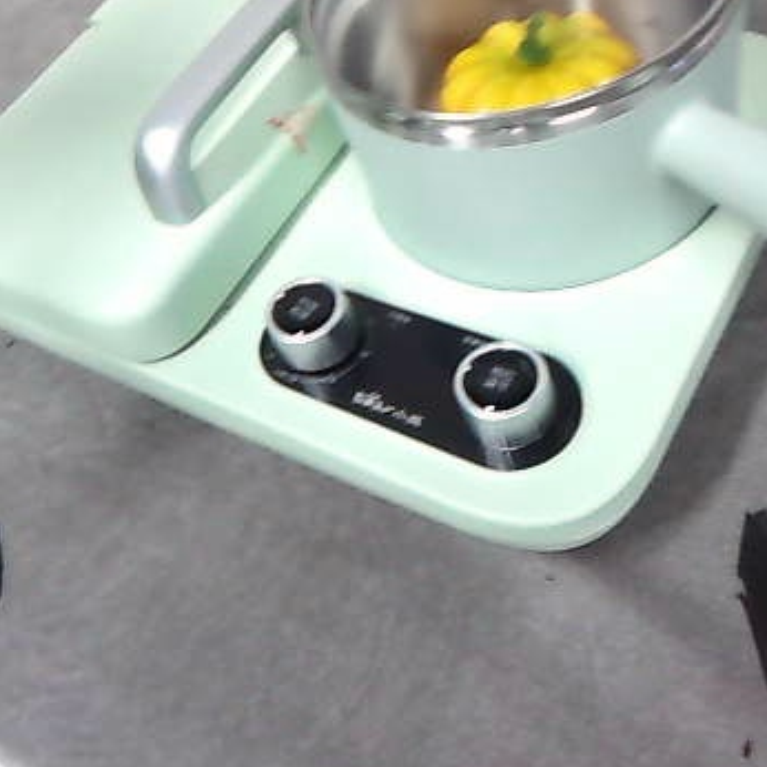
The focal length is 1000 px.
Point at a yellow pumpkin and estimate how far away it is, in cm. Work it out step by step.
Location: (539, 58)
Edge pixels: (445, 78), (625, 40)
Apparent size = √((625 − 445)² + (78 − 40)²) = 184 px
True size ≈ 7.1 cm
Distance from the camera = focal length × true size ÷ apparent size = 1000 × 7.1 ÷ 184 = 38.6 cm
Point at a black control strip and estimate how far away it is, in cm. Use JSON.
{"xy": [391, 384], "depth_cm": 37.3}
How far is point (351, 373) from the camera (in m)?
0.38
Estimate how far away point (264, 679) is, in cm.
37.8
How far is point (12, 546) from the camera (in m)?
0.45
